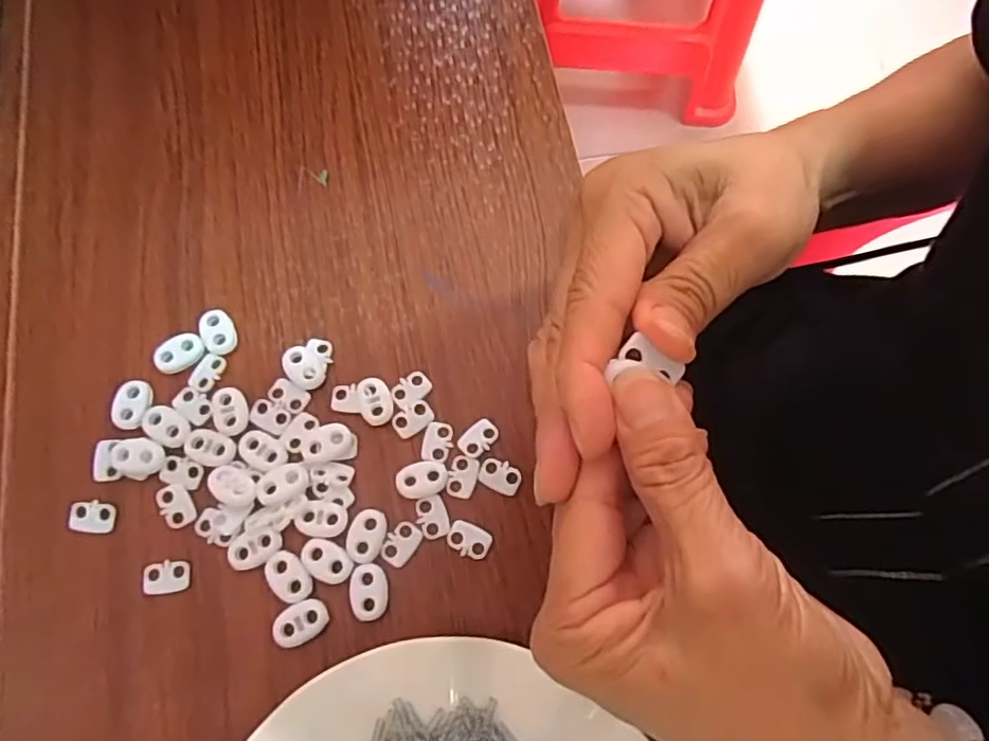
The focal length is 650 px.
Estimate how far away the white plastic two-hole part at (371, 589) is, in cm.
27.4
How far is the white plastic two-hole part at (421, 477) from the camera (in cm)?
29.1
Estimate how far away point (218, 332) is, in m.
0.307
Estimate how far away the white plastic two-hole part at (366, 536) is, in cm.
28.1
